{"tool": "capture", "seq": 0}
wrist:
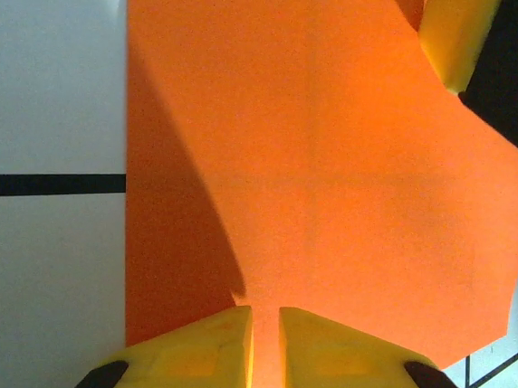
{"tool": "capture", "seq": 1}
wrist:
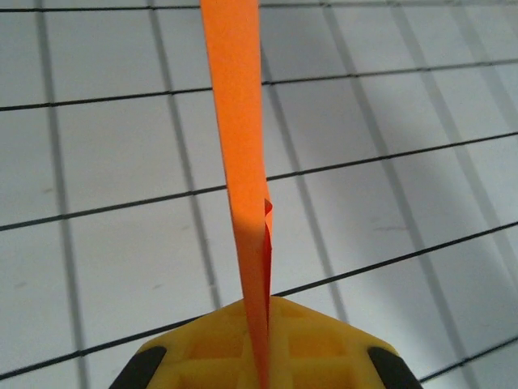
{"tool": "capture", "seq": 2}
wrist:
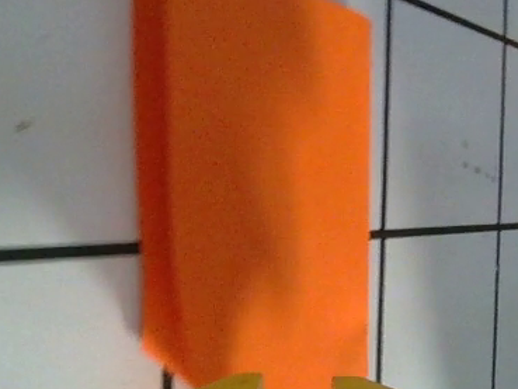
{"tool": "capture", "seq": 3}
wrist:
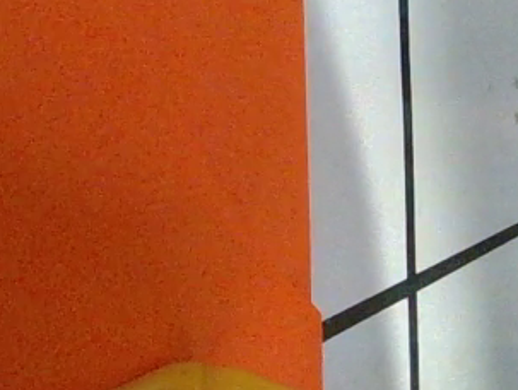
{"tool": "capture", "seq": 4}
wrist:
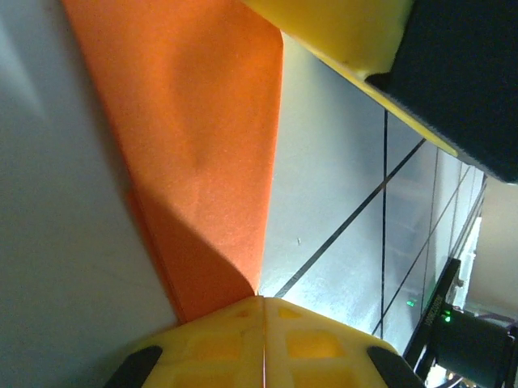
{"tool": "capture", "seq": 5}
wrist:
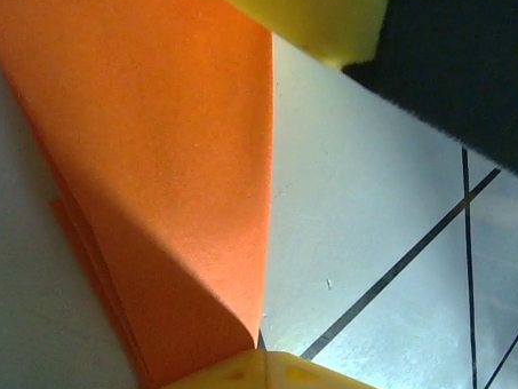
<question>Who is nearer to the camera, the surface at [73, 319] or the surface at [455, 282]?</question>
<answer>the surface at [73, 319]</answer>
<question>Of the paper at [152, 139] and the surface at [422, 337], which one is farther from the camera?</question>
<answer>the surface at [422, 337]</answer>
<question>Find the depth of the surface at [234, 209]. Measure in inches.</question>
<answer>3.3 in</answer>
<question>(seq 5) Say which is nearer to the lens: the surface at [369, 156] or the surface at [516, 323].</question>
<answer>the surface at [369, 156]</answer>
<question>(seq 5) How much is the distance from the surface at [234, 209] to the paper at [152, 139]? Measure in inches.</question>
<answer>0.8 in</answer>
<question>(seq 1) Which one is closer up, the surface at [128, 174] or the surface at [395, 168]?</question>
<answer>the surface at [128, 174]</answer>
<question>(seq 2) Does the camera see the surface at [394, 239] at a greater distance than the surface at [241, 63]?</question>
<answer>yes</answer>
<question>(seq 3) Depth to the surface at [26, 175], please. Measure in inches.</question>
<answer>2.8 in</answer>
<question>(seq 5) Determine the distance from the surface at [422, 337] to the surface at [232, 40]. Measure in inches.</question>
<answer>4.7 in</answer>
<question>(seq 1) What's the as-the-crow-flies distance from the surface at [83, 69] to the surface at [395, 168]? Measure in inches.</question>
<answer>12.4 in</answer>
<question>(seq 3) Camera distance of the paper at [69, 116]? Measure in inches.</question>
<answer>3.0 in</answer>
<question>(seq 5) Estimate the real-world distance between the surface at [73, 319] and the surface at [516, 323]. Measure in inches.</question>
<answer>8.8 in</answer>
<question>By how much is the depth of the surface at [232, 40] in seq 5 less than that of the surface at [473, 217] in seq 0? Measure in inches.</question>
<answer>3.1 in</answer>
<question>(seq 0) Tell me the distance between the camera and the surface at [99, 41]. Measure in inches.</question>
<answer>2.8 in</answer>
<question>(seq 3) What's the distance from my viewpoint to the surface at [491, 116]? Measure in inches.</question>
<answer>7.2 in</answer>
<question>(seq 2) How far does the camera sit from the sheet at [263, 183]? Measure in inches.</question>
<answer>7.3 in</answer>
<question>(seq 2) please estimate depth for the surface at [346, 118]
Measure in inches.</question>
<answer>8.2 in</answer>
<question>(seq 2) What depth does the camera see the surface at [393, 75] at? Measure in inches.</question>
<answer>9.0 in</answer>
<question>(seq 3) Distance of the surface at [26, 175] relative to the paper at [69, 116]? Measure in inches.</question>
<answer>0.3 in</answer>
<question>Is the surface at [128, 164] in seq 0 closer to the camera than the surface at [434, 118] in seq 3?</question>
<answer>yes</answer>
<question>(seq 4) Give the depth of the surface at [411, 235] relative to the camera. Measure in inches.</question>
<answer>8.8 in</answer>
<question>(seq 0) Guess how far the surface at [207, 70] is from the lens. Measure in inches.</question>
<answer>3.3 in</answer>
